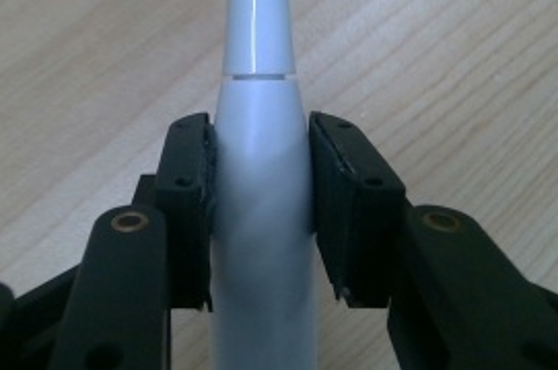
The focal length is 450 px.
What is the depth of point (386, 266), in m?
0.078
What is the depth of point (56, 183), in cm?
15.2
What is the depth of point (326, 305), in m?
0.135
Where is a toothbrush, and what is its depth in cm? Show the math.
Pixel: (264, 325)
Edges: (215, 125), (303, 125)
Size in the image = 303 - 215 = 88 px
Actual size ≈ 1.9 cm
Depth = focal length · actual size / size in the image = 450 · 1.9 / 88 = 9.7 cm
